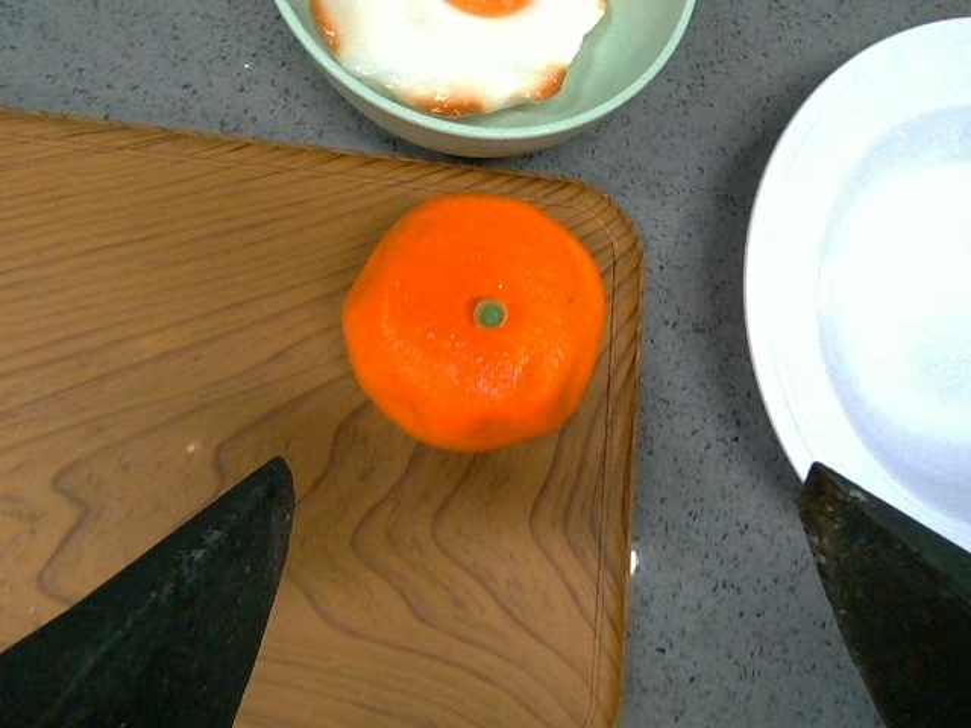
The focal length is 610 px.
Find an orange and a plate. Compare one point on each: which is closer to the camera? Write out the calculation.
Orange: pixel (474, 317), depth: about 14.5 cm
Plate: pixel (857, 254), depth: about 23.8 cm
Compare the depths: 14.5 < 23.8
Closer to the camera: orange
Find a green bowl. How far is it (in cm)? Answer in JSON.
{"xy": [631, 44], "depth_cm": 20.1}
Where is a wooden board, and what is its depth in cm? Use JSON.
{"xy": [179, 266], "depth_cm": 19.7}
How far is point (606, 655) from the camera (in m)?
0.203
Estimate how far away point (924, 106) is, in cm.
22.5
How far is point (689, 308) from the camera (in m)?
0.233
